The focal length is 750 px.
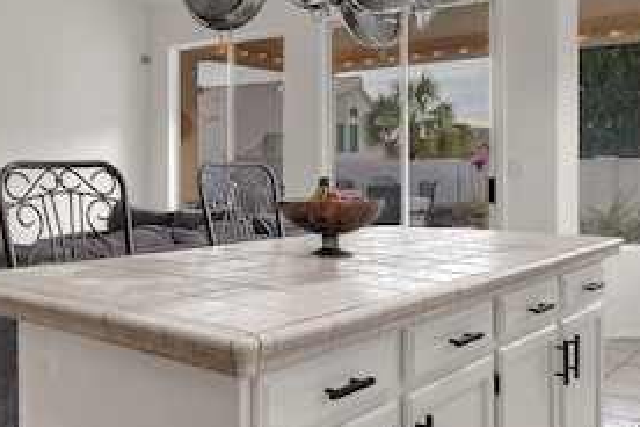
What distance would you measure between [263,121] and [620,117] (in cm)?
298

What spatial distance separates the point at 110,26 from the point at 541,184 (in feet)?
14.5

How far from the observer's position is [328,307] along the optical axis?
4.75ft

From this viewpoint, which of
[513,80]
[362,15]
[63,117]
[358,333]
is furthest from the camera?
[63,117]

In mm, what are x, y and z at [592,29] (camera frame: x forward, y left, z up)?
(5387, -1845, 1277)

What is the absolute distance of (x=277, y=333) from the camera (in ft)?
4.03

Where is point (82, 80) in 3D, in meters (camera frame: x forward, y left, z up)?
(7.02, 2.31, 1.29)

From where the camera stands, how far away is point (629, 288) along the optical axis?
214 inches

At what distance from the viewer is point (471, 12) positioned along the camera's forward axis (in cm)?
567

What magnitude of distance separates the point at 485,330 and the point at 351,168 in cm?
441

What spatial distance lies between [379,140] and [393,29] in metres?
3.61

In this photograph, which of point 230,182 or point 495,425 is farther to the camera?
point 230,182

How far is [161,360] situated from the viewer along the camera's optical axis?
133cm

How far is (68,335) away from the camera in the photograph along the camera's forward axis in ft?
4.88

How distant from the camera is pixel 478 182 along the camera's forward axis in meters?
5.68

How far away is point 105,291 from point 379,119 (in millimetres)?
4791

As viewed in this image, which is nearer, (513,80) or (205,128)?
(513,80)

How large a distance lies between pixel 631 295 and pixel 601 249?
2991 millimetres

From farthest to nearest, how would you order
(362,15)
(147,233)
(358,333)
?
(147,233) > (362,15) > (358,333)

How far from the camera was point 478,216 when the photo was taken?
18.6 ft

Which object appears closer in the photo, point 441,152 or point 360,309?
point 360,309

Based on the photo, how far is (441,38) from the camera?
19.2 feet

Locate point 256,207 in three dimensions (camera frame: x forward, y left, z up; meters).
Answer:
(3.50, 0.31, 0.03)
